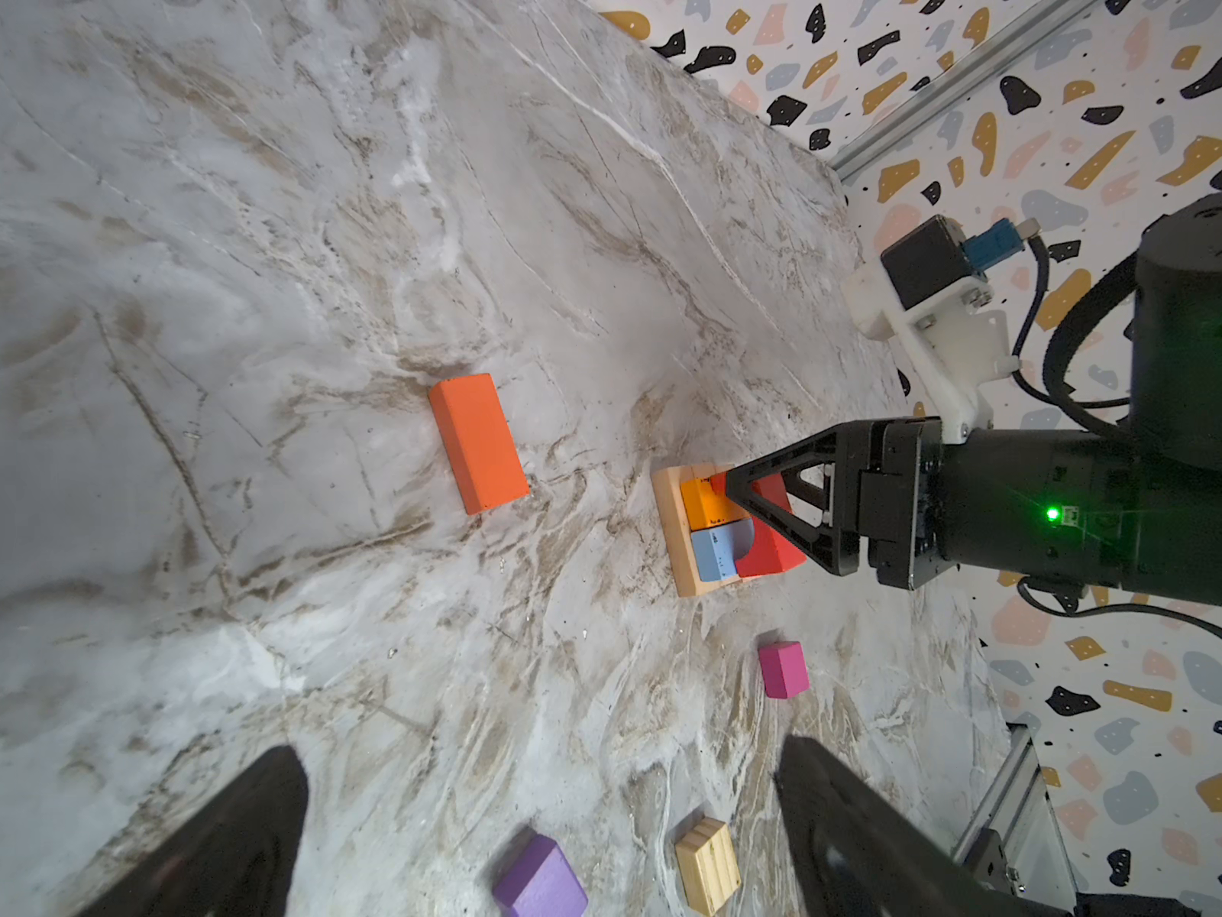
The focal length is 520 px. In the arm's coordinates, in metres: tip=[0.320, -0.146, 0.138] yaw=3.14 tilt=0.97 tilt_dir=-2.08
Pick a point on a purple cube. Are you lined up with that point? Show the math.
Purple cube: at (540, 878)
Going straight down, the gripper lands at: (340, 728)
Error right in the image ~ 0.083 m
Error up in the image ~ -0.057 m
Image right, in the arm's axes = (cos(yaw), sin(yaw)) = (cos(3.14), sin(3.14)) = (-1.000, 0.002)
Image up, in the arm's axes = (-sin(yaw), cos(yaw)) = (-0.002, -1.000)
Move = error right * image right + error up * image up = 0.083 * (-1.000, 0.002) + (-0.057) * (-0.002, -1.000) = (-0.083, 0.057) m
New position = tip + move = (0.320, -0.146) + (-0.083, 0.057) = (0.237, -0.089) m
Length of the move = sqrt((-0.083)**2 + 0.057**2) = 0.101 m
Lined up (within 0.02 m)? 0.101 >= 0.02, so no
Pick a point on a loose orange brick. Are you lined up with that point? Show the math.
Loose orange brick: at (478, 442)
Going straight down, the gripper lands at: (340, 728)
Error right in the image ~ 0.044 m
Error up in the image ~ 0.113 m
Image right, in the arm's axes = (cos(yaw), sin(yaw)) = (cos(3.14), sin(3.14)) = (-1.000, 0.002)
Image up, in the arm's axes = (-sin(yaw), cos(yaw)) = (-0.002, -1.000)
Move = error right * image right + error up * image up = 0.044 * (-1.000, 0.002) + 0.113 * (-0.002, -1.000) = (-0.044, -0.113) m
New position = tip + move = (0.320, -0.146) + (-0.044, -0.113) = (0.276, -0.259) m
Length of the move = sqrt((-0.044)**2 + (-0.113)**2) = 0.121 m
Lined up (within 0.02 m)? 0.121 >= 0.02, so no
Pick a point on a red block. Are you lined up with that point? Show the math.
Red block: at (773, 547)
Going straight down, the gripper lands at: (340, 728)
Error right in the image ~ 0.219 m
Error up in the image ~ 0.080 m
Image right, in the arm's axes = (cos(yaw), sin(yaw)) = (cos(3.14), sin(3.14)) = (-1.000, 0.002)
Image up, in the arm's axes = (-sin(yaw), cos(yaw)) = (-0.002, -1.000)
Move = error right * image right + error up * image up = 0.219 * (-1.000, 0.002) + 0.080 * (-0.002, -1.000) = (-0.219, -0.080) m
New position = tip + move = (0.320, -0.146) + (-0.219, -0.080) = (0.101, -0.226) m
Length of the move = sqrt((-0.219)**2 + (-0.080)**2) = 0.233 m
Lined up (within 0.02 m)? 0.233 >= 0.02, so no
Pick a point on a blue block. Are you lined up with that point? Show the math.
Blue block: at (713, 555)
Going straight down, the gripper lands at: (340, 728)
Error right in the image ~ 0.197 m
Error up in the image ~ 0.078 m
Image right, in the arm's axes = (cos(yaw), sin(yaw)) = (cos(3.14), sin(3.14)) = (-1.000, 0.002)
Image up, in the arm's axes = (-sin(yaw), cos(yaw)) = (-0.002, -1.000)
Move = error right * image right + error up * image up = 0.197 * (-1.000, 0.002) + 0.078 * (-0.002, -1.000) = (-0.197, -0.078) m
New position = tip + move = (0.320, -0.146) + (-0.197, -0.078) = (0.123, -0.224) m
Length of the move = sqrt((-0.197)**2 + (-0.078)**2) = 0.212 m
Lined up (within 0.02 m)? 0.212 >= 0.02, so no
